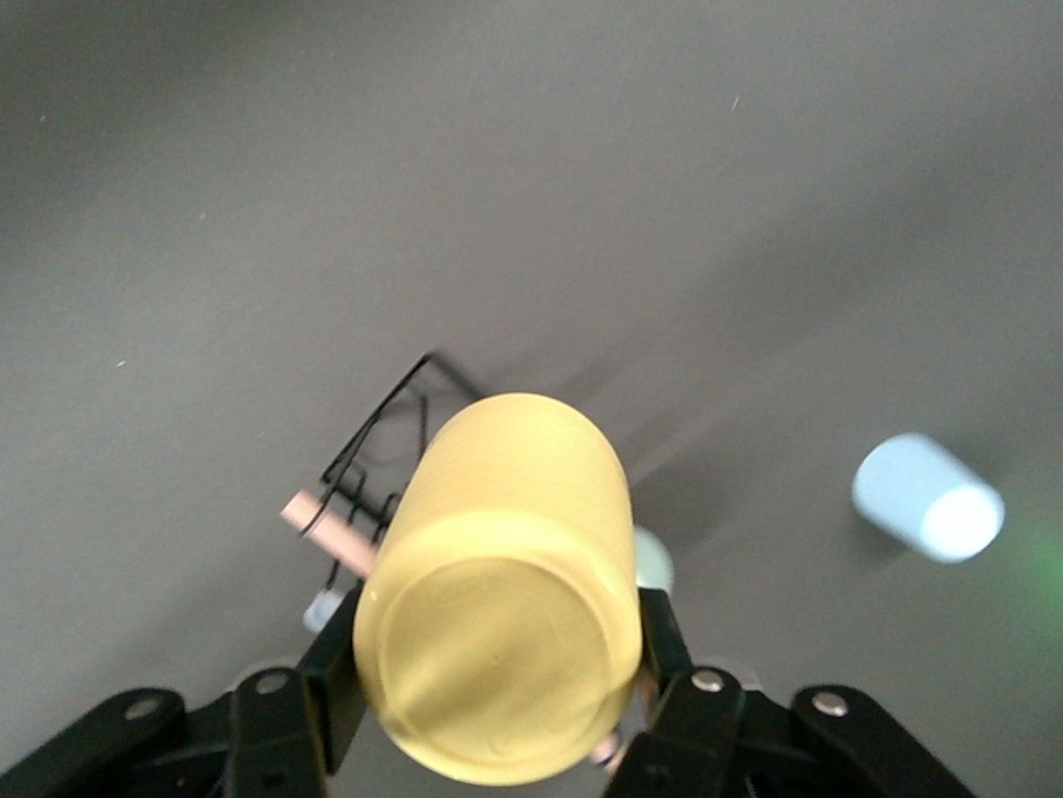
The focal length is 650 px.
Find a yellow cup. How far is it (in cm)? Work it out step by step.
Position in the image: (500, 635)
Edge pixels: (386, 540), (639, 645)
Size in pixels = √((639 - 386)² + (645 - 540)²) = 274 px
Real size ≈ 5.6 cm
Distance = focal length × real size / size in pixels = 650 × 5.6 / 274 = 13.3 cm
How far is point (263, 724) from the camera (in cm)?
10.1
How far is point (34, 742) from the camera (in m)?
0.559
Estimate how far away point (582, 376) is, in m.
0.496
